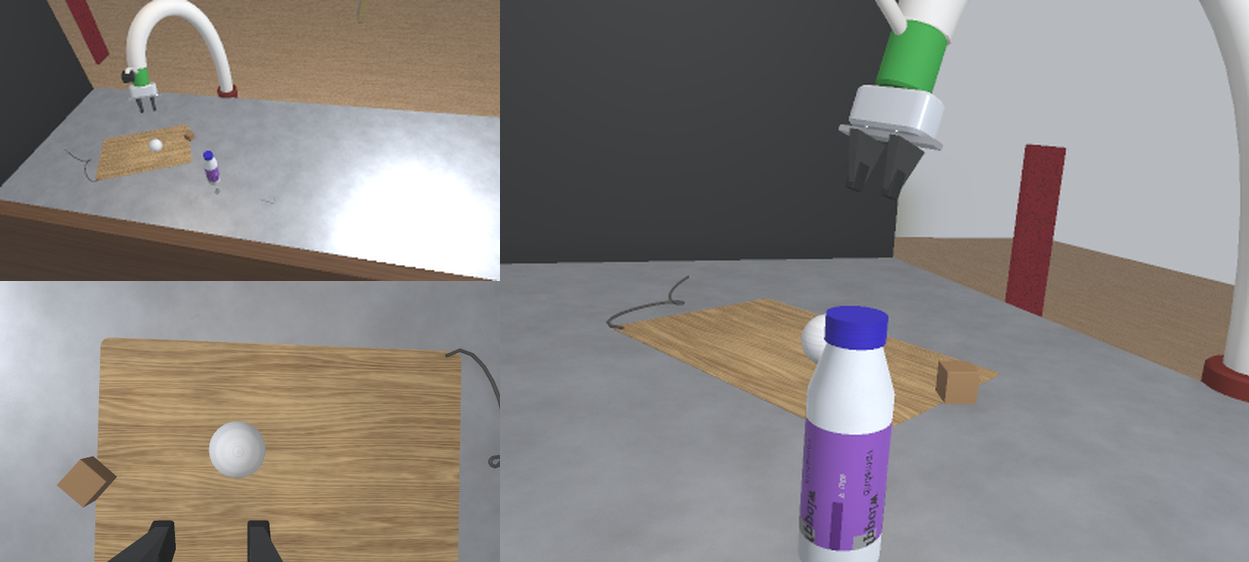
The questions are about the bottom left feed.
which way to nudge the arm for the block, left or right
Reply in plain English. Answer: The side of the gripper that the block is on is the left.
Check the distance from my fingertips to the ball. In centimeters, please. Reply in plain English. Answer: From the fingertips, the distance to the ball comes to 11.9 centimeters.
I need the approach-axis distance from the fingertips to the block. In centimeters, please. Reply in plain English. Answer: Projected onto the approach axis, the distance from the fingertips to the block comes to 12.3 centimeters.
